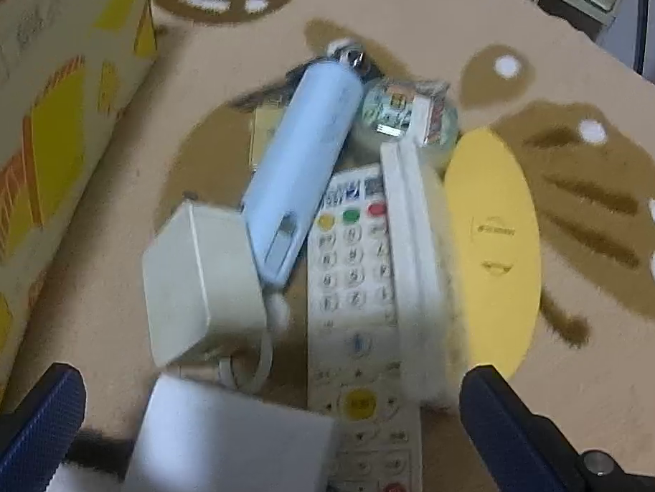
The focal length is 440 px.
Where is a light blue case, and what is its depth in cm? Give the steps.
Position in the image: (303, 166)
Edge pixels: (262, 155), (329, 182)
Span in the image = √((329 - 262)² + (182 - 155)²) = 72 px
Physical span ≈ 3.0 cm
Distance from the camera = focal length × physical span / span in the image = 440 × 3.0 / 72 = 18.3 cm
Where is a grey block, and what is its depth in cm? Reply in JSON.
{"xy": [224, 482], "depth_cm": 11.8}
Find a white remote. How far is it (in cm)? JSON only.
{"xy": [361, 324], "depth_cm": 15.8}
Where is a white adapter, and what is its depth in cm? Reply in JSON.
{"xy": [203, 288], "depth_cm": 13.5}
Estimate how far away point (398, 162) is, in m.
0.167
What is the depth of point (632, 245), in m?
0.188
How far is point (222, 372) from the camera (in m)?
0.158
